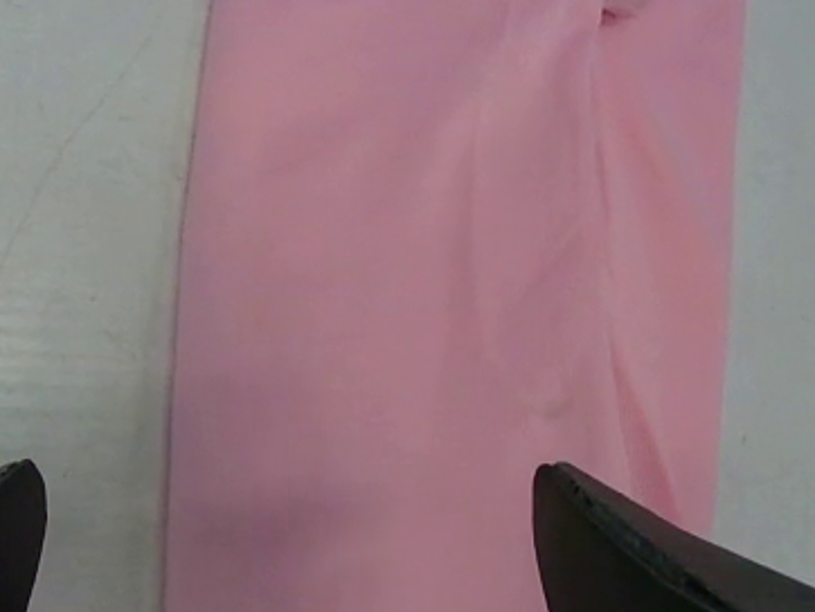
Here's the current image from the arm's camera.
With the gripper as reference, the pink fabric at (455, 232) sits to the right.
The forward offset of the pink fabric from the gripper's fingertips along the tool axis is 0.144 m.
